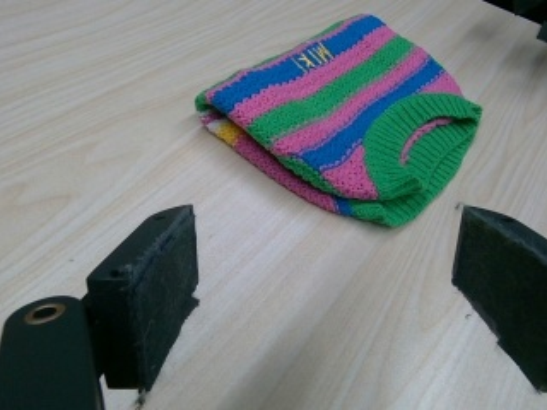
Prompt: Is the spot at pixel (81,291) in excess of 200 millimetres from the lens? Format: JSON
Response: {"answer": false}

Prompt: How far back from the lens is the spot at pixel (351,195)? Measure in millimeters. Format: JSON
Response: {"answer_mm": 187}

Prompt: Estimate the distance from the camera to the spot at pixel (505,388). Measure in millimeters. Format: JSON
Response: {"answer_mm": 150}

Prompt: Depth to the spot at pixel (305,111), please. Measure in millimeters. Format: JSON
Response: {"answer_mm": 214}

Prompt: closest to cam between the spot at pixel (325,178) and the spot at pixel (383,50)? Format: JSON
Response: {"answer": "spot at pixel (325,178)"}

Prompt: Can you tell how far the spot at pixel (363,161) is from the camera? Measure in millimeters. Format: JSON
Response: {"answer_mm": 200}

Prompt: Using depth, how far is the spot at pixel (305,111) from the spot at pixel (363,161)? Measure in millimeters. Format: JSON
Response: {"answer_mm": 45}

